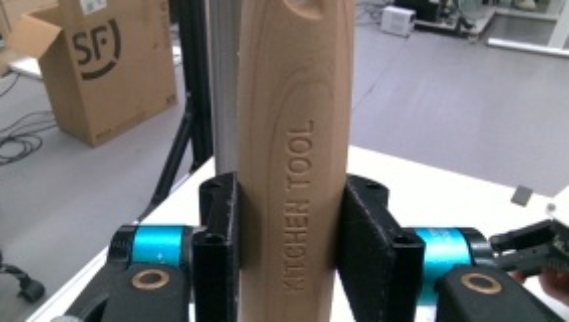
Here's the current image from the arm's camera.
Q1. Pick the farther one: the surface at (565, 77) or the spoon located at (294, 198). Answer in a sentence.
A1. Between the surface at (565, 77) and the spoon located at (294, 198), the greater distance from the camera belongs to the surface at (565, 77).

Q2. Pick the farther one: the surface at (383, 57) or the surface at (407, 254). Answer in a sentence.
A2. Between the surface at (383, 57) and the surface at (407, 254), the greater distance from the camera belongs to the surface at (383, 57).

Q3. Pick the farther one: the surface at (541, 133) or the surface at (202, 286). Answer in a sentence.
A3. Between the surface at (541, 133) and the surface at (202, 286), the greater distance from the camera belongs to the surface at (541, 133).

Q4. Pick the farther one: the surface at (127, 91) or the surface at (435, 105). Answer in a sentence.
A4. Between the surface at (127, 91) and the surface at (435, 105), the greater distance from the camera belongs to the surface at (435, 105).

